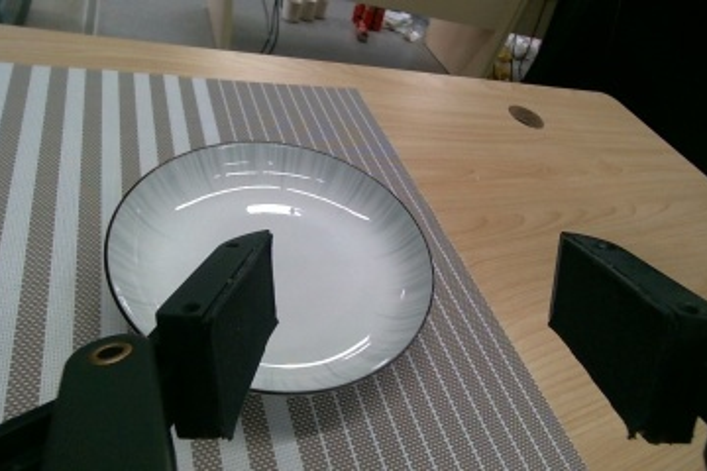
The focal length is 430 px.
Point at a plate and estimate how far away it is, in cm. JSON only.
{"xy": [354, 265], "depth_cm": 28.2}
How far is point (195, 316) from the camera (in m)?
0.065
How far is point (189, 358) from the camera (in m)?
0.067
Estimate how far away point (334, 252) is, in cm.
28.6
